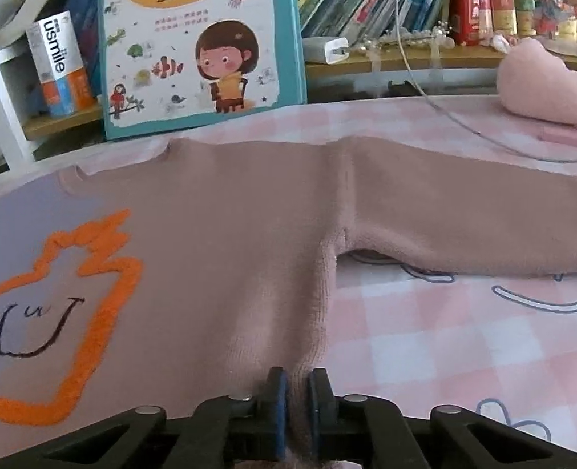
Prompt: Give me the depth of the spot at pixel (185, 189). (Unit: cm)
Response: Roughly 28.1 cm.

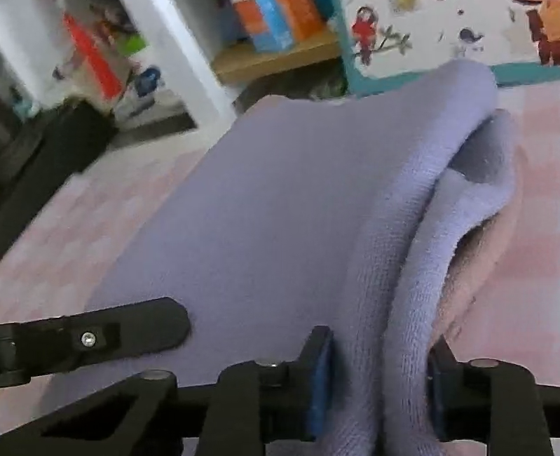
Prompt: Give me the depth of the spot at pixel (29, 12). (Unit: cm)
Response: Roughly 75.4 cm.

